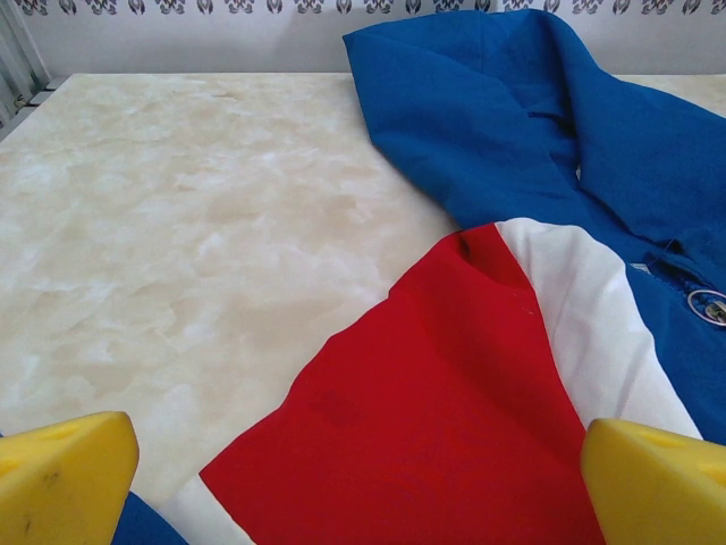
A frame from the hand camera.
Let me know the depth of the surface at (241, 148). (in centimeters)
It's 30.4 cm away.
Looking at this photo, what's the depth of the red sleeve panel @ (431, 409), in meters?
Estimated at 0.149 m.
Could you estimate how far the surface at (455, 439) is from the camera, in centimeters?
14.0 cm from the camera.
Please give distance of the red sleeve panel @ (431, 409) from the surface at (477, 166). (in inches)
Somewhere around 6.1 in.
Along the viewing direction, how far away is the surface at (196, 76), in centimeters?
Approximately 38.2 cm.
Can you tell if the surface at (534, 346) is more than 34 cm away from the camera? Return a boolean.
false
